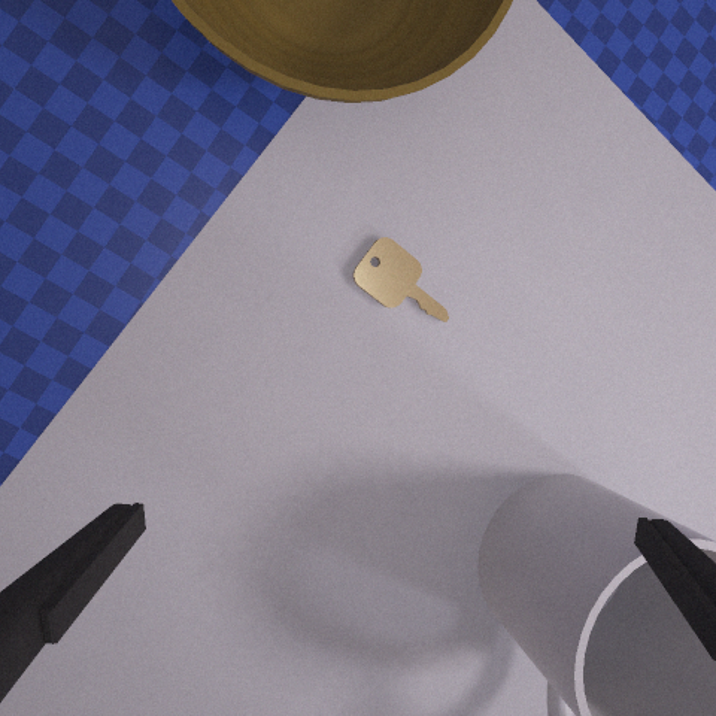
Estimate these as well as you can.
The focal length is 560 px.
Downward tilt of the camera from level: 78 deg
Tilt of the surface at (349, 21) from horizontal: 1 deg
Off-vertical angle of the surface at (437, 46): 35 deg
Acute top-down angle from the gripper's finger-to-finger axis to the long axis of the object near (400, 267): 35 deg
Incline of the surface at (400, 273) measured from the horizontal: 0 deg
